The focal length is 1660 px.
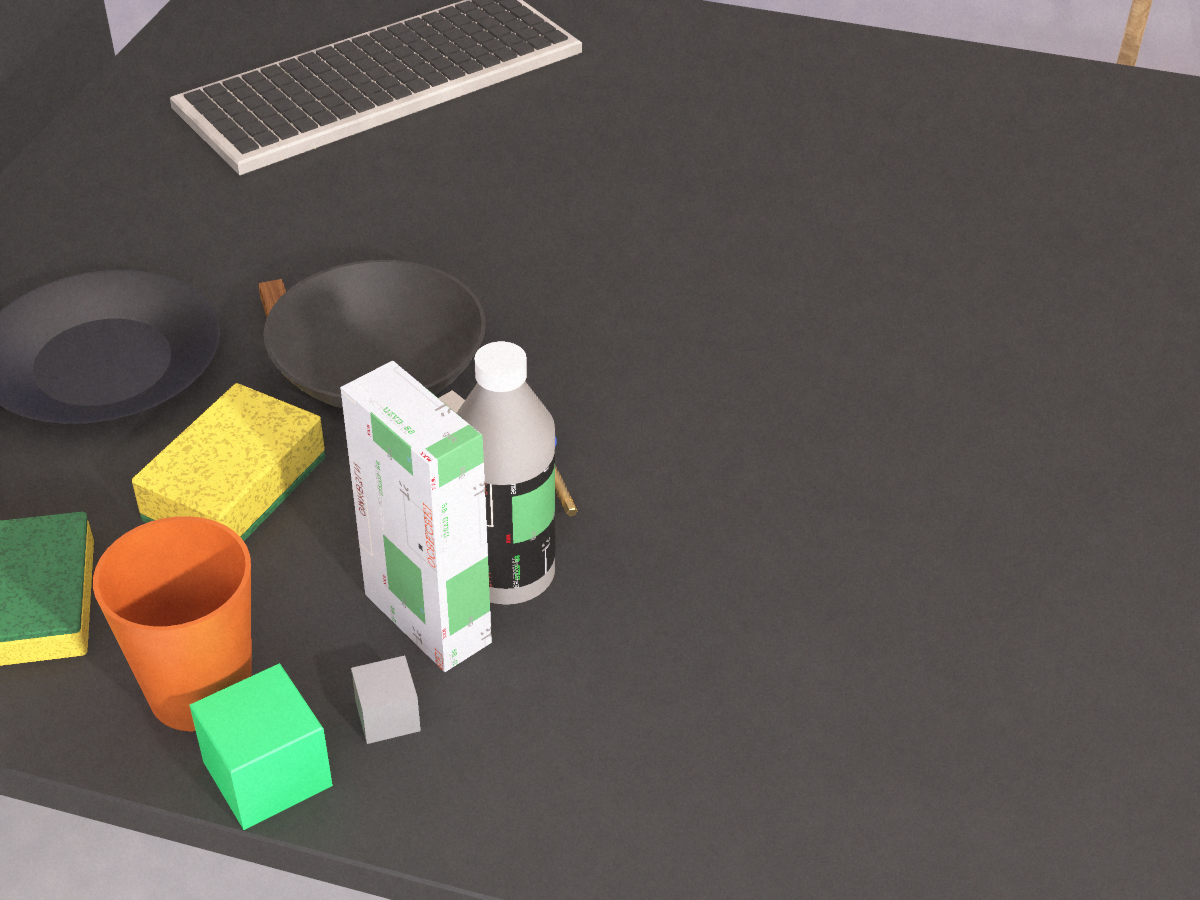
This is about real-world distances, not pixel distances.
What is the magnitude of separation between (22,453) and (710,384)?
1.612 ft

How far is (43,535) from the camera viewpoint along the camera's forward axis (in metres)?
1.07

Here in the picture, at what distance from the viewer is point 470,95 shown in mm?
1513

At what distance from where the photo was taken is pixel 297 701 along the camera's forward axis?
938mm

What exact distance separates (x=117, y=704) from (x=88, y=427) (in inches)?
10.09

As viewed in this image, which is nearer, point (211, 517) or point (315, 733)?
point (315, 733)

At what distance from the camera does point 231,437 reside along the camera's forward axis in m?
1.12

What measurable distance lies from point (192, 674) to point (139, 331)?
395mm

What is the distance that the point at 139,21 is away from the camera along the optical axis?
3007 millimetres

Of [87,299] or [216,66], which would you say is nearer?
[87,299]

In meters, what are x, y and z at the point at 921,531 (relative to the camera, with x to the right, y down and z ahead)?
(0.216, 0.055, 1.120)

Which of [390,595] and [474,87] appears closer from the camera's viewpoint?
[390,595]

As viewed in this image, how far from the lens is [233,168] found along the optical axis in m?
1.42

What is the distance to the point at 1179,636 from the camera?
1.06 metres

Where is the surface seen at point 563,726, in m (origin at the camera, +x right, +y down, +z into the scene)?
(-0.022, 0.166, 0.997)

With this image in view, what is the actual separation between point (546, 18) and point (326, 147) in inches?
10.95

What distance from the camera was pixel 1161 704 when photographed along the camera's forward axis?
40.03 inches
